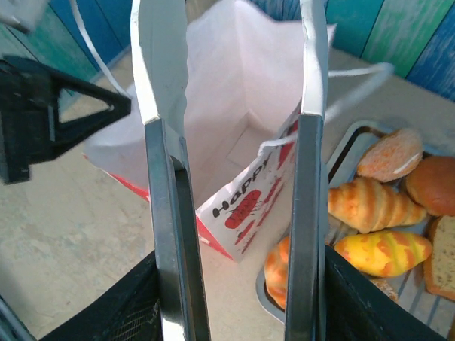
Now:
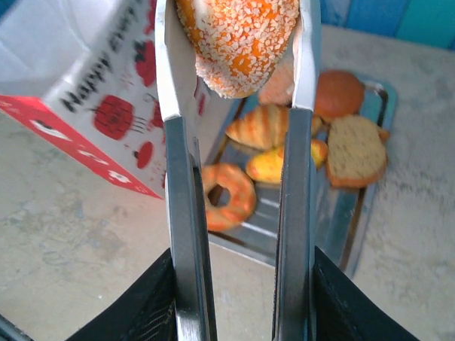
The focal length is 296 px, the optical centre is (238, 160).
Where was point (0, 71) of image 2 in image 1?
[125, 131]
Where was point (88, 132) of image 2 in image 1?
[220, 232]
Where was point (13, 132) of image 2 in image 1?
hidden
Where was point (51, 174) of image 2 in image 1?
[114, 198]
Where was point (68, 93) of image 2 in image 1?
[222, 202]
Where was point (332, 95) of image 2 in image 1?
[447, 191]
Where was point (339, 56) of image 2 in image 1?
[449, 136]
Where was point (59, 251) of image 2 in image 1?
hidden
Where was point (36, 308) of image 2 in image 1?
out of view
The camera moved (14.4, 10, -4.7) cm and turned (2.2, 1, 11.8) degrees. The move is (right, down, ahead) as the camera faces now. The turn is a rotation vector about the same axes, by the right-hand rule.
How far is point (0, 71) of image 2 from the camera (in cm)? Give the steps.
Match in image 1: (125, 131)
Lens distortion: small
Corrected for the turn = (125, 131) rotated by (-2.2, -1, -11.8) degrees = (117, 167)
Parallax in x = 117 - 0 = 117 px
Pixels from centre = 117 - 238 = -121 px
Depth = (focal length * move right - pixels from centre * move ahead) / parallax = (296 * 14.4 - (-121) * (-4.7)) / 117 = (4262.4 - 568.7) / 117 = 3693.7 / 117 = 31.6 cm
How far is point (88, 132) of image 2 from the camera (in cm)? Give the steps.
Match in image 1: (220, 232)
Lens distortion: small
Corrected for the turn = (220, 232) rotated by (-2.2, -1, -11.8) degrees = (231, 247)
Parallax in x = 231 - 88 = 143 px
Pixels from centre = 231 - 238 = -7 px
Depth = (focal length * move right - pixels from centre * move ahead) / parallax = (296 * 14.4 - (-7) * (-4.7)) / 143 = (4262.4 - 32.9) / 143 = 4229.5 / 143 = 29.6 cm
